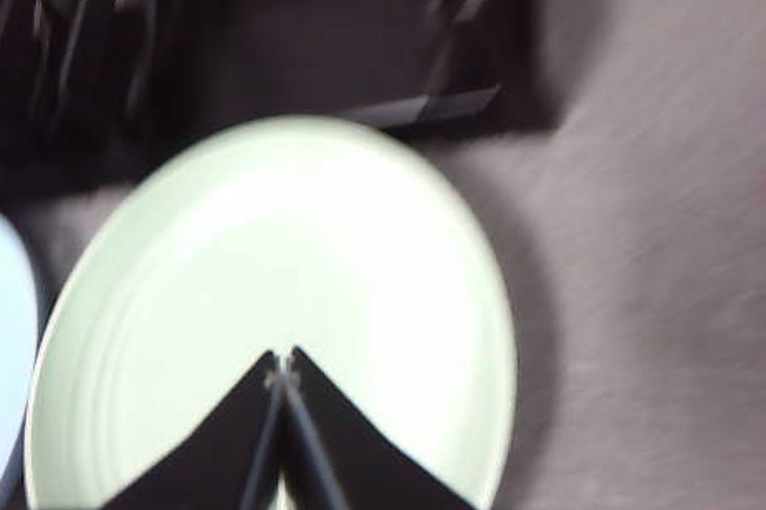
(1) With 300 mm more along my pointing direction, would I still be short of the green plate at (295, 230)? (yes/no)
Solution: No
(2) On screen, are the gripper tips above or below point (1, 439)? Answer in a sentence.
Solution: In the picture, the gripper tips are above point (1, 439).
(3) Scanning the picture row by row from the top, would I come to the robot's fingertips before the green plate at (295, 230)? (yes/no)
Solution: No.
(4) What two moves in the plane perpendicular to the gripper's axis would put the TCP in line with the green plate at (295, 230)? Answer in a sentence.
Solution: It's 5 mm right and 42 mm down in the gripper's frame.
